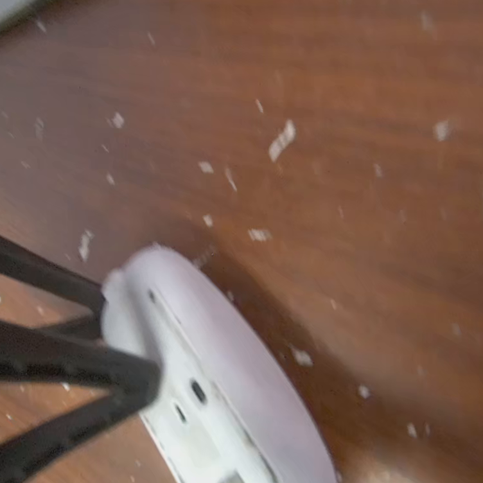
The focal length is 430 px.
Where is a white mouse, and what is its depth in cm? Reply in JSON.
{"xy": [231, 427], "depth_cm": 13.4}
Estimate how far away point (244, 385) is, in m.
0.136
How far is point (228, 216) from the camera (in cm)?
16.6
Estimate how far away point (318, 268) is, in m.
0.146
